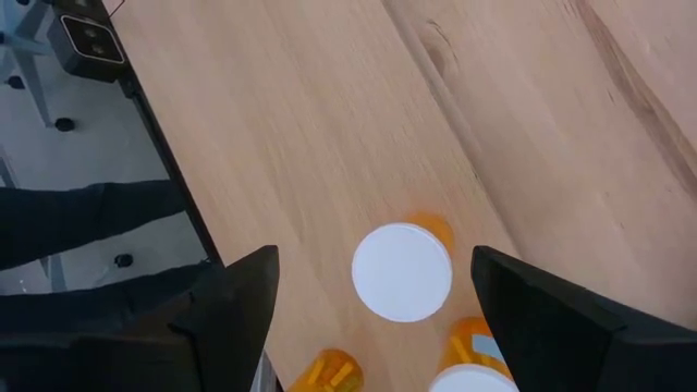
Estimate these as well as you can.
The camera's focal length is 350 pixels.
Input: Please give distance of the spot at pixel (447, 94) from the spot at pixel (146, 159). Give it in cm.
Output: 147.8 cm.
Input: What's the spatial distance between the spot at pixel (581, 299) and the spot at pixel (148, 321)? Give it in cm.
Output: 8.1 cm.
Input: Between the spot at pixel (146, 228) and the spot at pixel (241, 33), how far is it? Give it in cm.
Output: 145.1 cm.
